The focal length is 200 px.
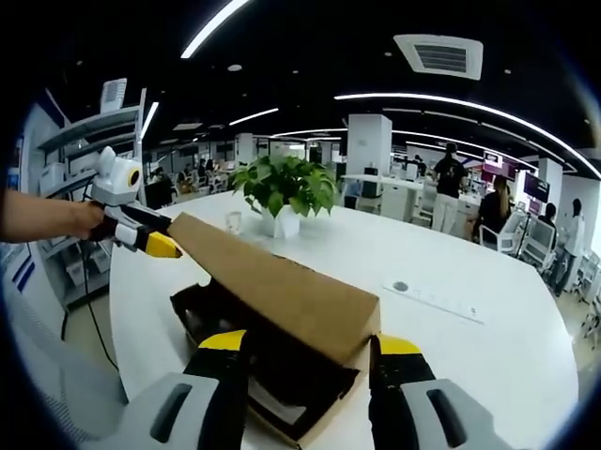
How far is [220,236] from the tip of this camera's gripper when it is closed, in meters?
0.12

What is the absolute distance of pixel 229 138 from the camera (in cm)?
573.3

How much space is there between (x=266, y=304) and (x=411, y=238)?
781mm

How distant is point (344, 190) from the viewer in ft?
13.12

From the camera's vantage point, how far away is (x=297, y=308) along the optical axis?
109 mm

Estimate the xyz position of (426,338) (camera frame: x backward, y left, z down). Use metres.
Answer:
(-0.295, -0.225, 0.185)

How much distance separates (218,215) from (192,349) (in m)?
0.86

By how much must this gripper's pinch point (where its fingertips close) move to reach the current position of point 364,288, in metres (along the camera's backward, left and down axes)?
(-0.326, -0.124, 0.057)

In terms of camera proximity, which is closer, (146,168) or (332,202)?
(332,202)

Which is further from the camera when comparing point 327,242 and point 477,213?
point 477,213

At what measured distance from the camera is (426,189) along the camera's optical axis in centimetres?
253.3

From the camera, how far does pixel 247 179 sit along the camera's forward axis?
2.043 ft

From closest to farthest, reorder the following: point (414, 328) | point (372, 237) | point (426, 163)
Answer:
point (414, 328) < point (372, 237) < point (426, 163)

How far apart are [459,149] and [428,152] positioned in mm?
1120

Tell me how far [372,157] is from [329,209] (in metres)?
5.04

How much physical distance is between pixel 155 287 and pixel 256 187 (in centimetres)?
43.8

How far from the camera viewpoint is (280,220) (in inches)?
26.92

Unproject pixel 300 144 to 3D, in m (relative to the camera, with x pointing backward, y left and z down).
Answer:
(-5.609, 0.254, -2.985)

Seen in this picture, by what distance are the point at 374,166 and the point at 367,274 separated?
516.9 cm

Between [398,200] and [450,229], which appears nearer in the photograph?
[450,229]

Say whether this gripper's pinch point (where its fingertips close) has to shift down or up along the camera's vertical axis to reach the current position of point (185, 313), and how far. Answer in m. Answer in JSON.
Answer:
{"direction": "down", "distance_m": 0.069}

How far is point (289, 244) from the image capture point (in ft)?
2.21

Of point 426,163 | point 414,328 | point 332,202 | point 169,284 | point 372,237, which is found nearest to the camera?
point 414,328

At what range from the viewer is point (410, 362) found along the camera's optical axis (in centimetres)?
6.8

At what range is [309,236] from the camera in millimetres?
740

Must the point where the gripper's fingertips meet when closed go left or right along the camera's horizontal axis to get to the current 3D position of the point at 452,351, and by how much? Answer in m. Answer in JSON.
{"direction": "right", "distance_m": 0.256}

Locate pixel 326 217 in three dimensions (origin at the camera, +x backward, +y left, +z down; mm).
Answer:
(-980, -90, -122)
